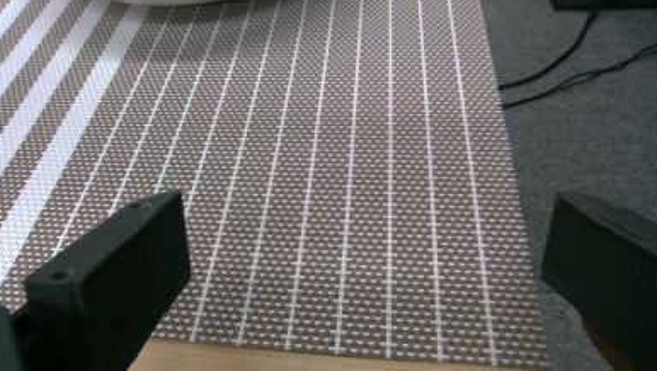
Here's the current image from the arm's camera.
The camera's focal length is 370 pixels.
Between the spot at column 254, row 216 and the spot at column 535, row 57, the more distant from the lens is the spot at column 535, row 57.
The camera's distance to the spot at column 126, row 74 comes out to 6.1 in.
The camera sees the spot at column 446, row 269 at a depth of 4.0 in.
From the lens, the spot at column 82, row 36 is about 6.7 in away.
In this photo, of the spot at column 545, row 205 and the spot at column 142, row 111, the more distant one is the spot at column 545, row 205.
